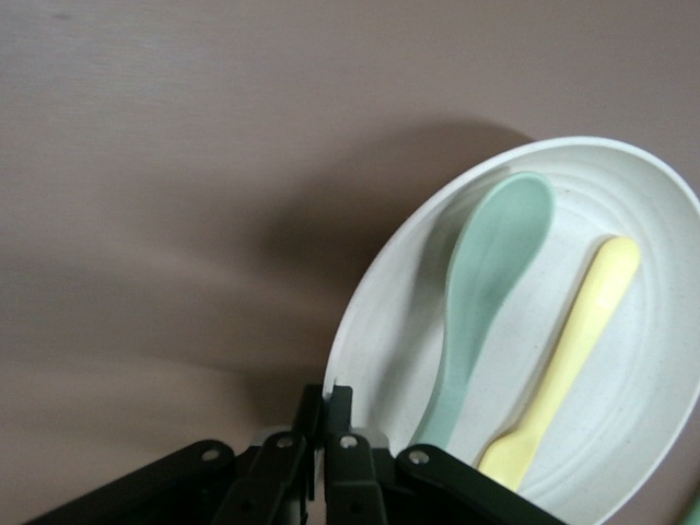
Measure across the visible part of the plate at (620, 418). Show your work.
Actual size ≈ 14.7 cm
Edges: (482, 451), (607, 139)
Apparent size = √((607 − 482)² + (451 − 139)²) = 336 px
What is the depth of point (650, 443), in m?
0.21
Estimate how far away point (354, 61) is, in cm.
16.3
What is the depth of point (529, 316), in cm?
19.4
